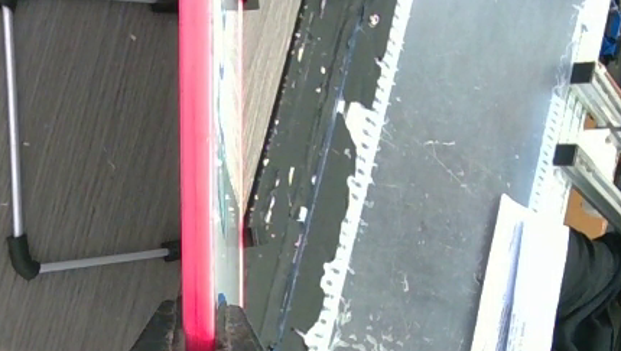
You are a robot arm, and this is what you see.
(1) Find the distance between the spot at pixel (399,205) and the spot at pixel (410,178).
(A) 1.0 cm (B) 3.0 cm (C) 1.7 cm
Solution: (B) 3.0 cm
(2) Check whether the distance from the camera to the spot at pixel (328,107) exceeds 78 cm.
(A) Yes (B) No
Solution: (B) No
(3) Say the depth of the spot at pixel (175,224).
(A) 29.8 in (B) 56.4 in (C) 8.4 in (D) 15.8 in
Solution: (D) 15.8 in
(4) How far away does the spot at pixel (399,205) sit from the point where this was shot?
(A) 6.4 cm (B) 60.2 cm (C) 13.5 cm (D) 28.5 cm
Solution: (B) 60.2 cm
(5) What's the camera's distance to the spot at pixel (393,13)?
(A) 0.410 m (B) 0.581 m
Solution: (B) 0.581 m
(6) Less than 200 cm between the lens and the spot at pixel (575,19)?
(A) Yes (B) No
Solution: (A) Yes
